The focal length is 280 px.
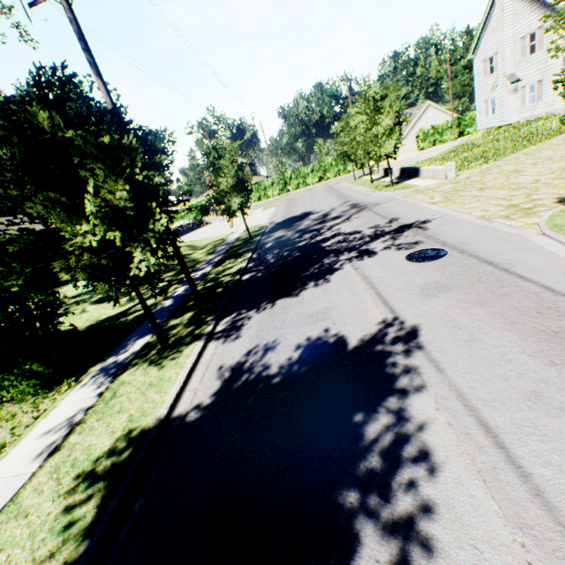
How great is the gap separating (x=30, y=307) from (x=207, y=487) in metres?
6.66

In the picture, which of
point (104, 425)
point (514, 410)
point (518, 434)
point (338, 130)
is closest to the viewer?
point (518, 434)

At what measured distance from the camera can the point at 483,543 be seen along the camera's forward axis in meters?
2.44

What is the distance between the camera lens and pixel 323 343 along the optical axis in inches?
229

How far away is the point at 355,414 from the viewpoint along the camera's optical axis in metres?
4.02

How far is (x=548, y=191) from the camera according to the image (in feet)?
33.5

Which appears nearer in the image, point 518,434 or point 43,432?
point 518,434

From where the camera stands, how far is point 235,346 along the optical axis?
6812 mm

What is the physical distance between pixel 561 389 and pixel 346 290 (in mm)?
4758

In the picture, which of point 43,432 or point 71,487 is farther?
point 43,432

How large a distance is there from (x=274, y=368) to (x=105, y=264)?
13.5 feet

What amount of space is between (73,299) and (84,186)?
38.7ft

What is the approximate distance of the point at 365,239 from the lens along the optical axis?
11492 millimetres

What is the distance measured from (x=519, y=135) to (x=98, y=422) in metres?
31.7

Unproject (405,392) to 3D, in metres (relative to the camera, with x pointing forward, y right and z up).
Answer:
(4.11, 1.79, -1.60)

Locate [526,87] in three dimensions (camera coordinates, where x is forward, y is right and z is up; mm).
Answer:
(23406, 20224, 16128)

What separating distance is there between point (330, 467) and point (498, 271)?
575cm

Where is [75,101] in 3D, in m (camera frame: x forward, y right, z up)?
(61.97, -45.41, 39.80)

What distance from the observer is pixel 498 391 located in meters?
3.69

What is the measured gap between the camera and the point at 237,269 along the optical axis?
1284 cm

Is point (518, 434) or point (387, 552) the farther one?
point (518, 434)

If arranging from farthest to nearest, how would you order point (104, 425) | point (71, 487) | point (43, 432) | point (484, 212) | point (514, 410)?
point (484, 212) > point (43, 432) > point (104, 425) > point (71, 487) > point (514, 410)

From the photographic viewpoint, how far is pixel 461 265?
7.10 meters
